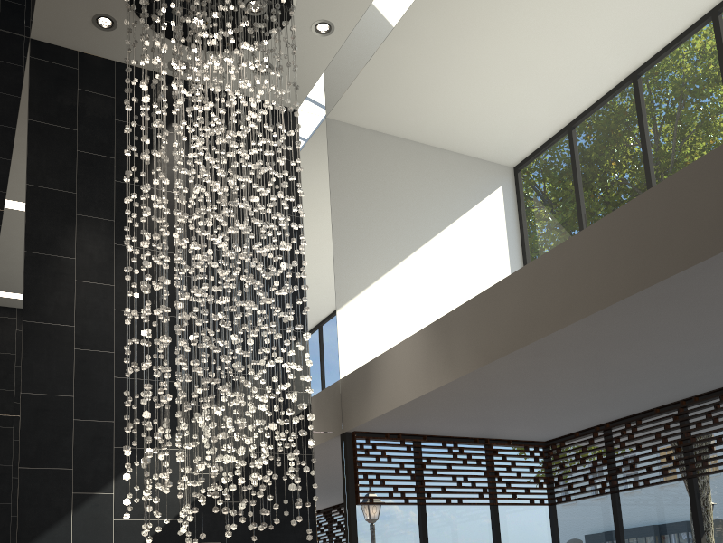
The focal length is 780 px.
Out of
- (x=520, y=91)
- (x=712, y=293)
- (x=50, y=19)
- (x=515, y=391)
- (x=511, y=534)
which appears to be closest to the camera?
(x=712, y=293)

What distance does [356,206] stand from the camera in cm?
787

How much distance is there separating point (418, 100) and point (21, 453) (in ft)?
15.7

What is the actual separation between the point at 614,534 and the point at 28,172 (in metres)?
5.83

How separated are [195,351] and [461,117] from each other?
12.4 feet

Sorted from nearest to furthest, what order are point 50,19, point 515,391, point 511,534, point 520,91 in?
point 515,391 < point 50,19 < point 511,534 < point 520,91

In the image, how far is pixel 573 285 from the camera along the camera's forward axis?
451cm

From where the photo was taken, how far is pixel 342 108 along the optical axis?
7.98m

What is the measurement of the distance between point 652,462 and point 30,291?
5295 mm

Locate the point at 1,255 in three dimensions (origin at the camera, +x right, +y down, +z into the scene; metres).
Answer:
(-2.70, -0.10, 6.10)

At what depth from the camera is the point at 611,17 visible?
23.1 feet

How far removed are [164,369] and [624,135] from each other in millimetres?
5013

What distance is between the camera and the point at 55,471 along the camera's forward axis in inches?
221

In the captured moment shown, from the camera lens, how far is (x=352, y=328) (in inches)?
288

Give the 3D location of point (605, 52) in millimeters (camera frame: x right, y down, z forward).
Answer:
(2172, -1881, 7449)

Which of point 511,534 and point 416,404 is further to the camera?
point 511,534

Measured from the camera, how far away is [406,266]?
7882mm

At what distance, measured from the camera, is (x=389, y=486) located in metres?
6.72

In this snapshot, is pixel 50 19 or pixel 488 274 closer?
pixel 50 19

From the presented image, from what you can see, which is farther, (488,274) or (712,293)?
(488,274)

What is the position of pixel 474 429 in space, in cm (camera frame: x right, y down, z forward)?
(104, 142, 700)

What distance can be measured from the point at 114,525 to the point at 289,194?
3.41m

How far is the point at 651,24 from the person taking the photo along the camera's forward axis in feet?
23.5
